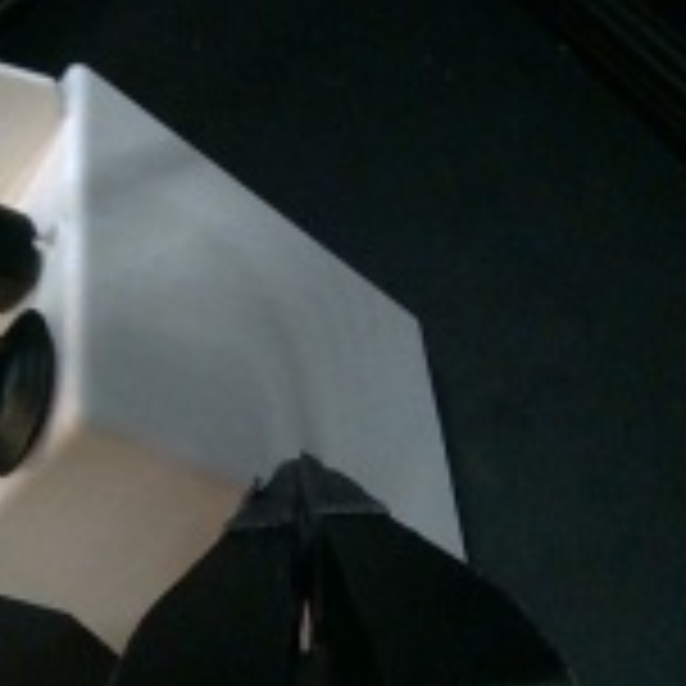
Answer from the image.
the spot at (283, 15) camera distance: 13.3 inches
the spot at (193, 106) camera distance: 12.6 inches
the spot at (165, 56) z distance from camera: 13.4 inches
measured depth of the spot at (606, 70): 11.4 inches
